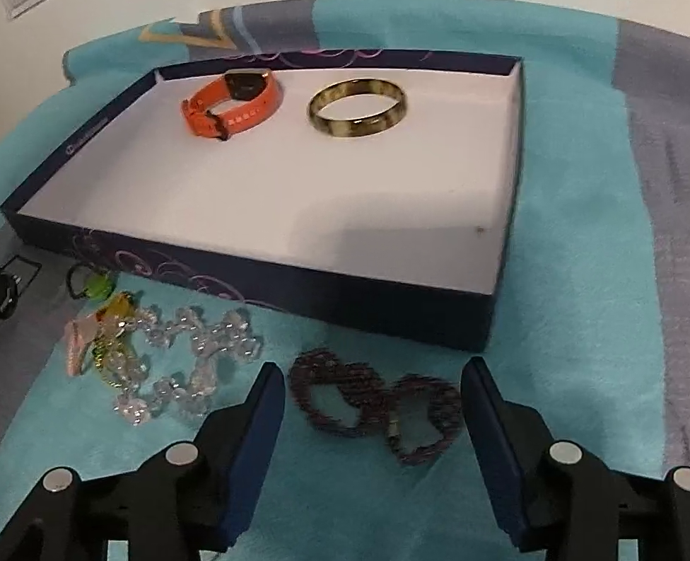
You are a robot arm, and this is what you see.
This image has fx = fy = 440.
- the point at (616,417) z-depth: 117 mm.
- measured depth of the cloth at pixel (579,270): 158 mm.
